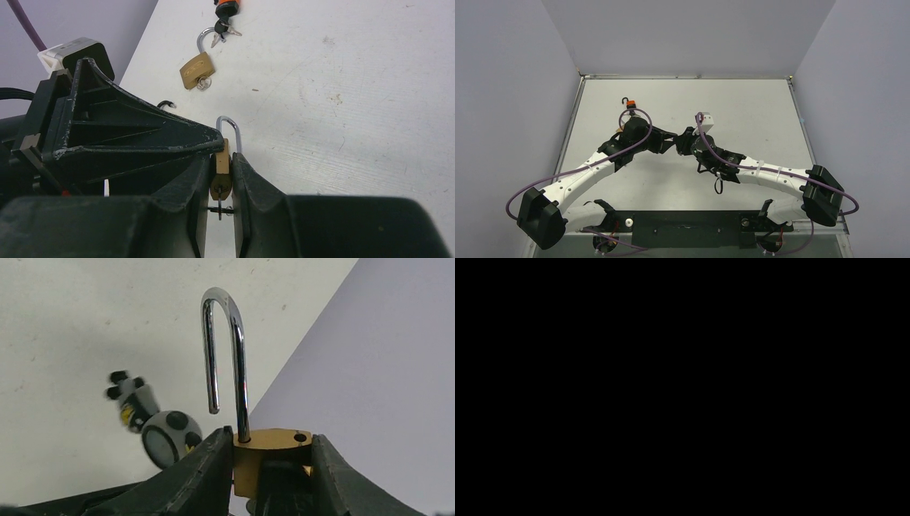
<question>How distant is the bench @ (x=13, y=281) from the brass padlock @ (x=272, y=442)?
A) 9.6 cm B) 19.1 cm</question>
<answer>B</answer>
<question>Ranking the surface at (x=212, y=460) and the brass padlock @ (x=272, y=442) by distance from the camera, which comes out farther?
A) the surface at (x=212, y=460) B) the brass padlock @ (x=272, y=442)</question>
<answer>B</answer>
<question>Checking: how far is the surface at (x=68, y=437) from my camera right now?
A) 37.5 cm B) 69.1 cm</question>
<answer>A</answer>
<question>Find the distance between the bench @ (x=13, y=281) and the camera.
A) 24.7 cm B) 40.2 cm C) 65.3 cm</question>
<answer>A</answer>
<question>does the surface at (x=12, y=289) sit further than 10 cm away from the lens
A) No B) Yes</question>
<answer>B</answer>
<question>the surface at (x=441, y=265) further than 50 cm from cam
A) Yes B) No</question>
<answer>A</answer>
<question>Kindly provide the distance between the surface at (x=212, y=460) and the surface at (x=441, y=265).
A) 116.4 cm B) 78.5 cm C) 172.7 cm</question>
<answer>B</answer>
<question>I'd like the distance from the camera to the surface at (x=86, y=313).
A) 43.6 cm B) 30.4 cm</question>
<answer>B</answer>
